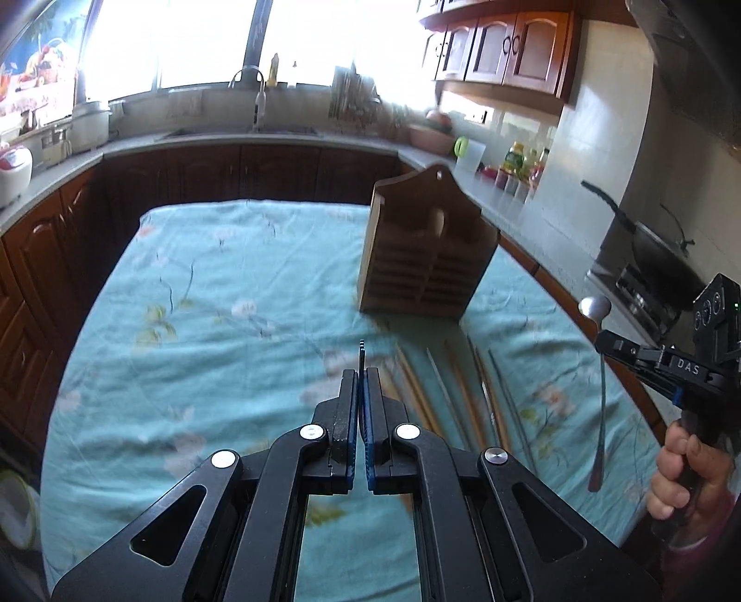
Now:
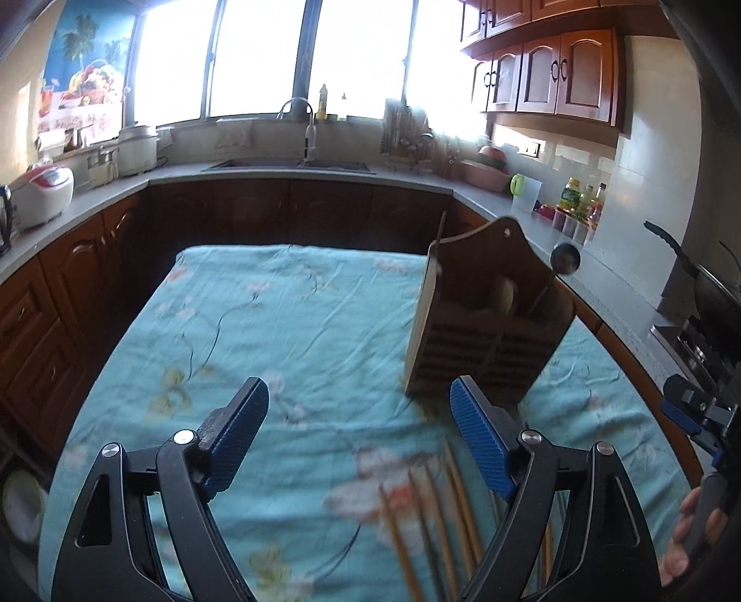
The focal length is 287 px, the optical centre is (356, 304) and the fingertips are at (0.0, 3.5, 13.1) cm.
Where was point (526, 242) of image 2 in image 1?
[455, 184]
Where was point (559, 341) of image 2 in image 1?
[488, 261]
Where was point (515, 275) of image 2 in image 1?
[446, 207]
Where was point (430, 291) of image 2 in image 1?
[376, 218]
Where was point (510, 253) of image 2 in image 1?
[442, 191]
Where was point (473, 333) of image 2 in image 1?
[413, 251]
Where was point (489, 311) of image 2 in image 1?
[425, 233]
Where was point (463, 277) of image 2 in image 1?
[402, 208]
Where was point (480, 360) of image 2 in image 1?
[421, 277]
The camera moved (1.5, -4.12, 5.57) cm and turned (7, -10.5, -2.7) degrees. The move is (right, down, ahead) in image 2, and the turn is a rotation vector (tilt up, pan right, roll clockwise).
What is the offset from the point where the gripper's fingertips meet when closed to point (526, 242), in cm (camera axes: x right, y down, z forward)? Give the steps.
Same point in image 1: (455, 184)
Lens distortion: too large to triangulate
Depth by eye ≈ 24.1 cm
Right of the camera ≈ 16.6 cm
Down from the camera ≈ -6.0 cm
From the fingertips = (right, down, depth) - fingertips = (16.6, -6.0, 24.1) - (0.0, 3.5, 13.1) = (16.6, -9.5, 11.0) cm
Between the fingers? no
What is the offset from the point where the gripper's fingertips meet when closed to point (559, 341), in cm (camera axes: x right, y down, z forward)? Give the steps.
Same point in image 1: (488, 261)
Lens distortion: too large to triangulate
Depth by eye ≈ 22.4 cm
Right of the camera ≈ 19.6 cm
Down from the camera ≈ 3.6 cm
From the fingertips = (right, down, depth) - fingertips = (19.6, 3.6, 22.4) - (0.0, 3.5, 13.1) = (19.6, 0.1, 9.3) cm
Between the fingers? no
